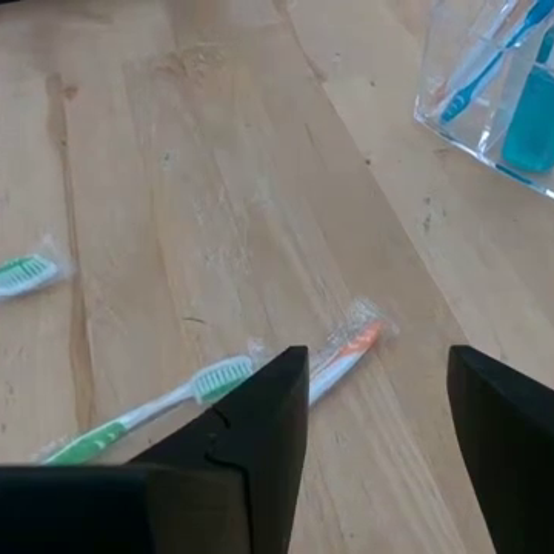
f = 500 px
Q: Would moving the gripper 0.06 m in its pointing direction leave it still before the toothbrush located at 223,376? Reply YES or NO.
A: YES.
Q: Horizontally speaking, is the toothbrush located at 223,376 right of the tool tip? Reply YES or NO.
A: NO.
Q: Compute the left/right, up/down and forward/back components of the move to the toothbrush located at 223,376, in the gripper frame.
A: Left by 0.061 m, down by 0.070 m and forward by 0.109 m.
